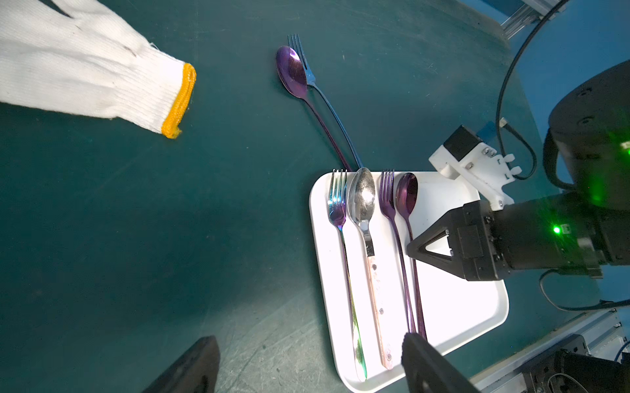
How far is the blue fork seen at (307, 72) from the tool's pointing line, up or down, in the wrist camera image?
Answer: up 10.2 centimetres
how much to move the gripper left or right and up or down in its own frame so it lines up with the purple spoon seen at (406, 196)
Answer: right 12.2 centimetres, down 3.2 centimetres
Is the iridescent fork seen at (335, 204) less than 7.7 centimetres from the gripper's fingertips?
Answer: nope
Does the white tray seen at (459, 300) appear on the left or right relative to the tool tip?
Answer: right
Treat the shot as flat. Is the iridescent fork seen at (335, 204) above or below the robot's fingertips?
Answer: above
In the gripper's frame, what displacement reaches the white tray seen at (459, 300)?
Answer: right 20.3 centimetres, down 15.8 centimetres, forward 15.2 centimetres
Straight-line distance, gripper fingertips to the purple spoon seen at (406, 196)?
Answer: around 23.4 centimetres
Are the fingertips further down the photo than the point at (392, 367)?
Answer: nope
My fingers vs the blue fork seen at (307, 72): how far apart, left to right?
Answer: left 0.6 centimetres
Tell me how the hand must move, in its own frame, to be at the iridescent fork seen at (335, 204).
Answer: right 2.7 centimetres, down 2.4 centimetres, forward 15.9 centimetres
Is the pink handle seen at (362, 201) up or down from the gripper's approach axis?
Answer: down
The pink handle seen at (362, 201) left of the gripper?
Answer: nope
